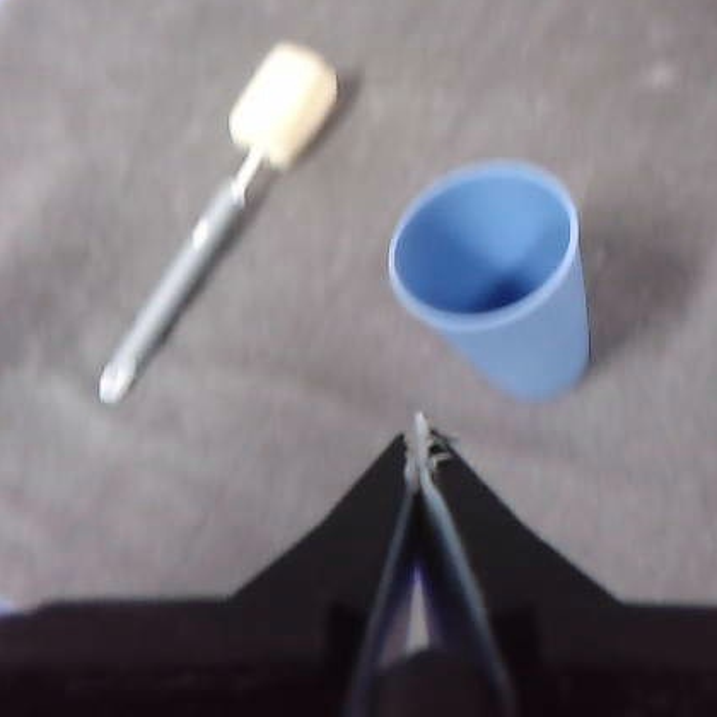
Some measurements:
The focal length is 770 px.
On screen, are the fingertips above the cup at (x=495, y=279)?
no

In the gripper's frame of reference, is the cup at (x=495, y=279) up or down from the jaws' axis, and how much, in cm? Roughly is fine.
down: 6 cm

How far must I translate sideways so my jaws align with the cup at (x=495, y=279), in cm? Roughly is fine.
right: 4 cm

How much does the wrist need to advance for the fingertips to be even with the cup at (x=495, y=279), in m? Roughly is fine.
around 0.25 m

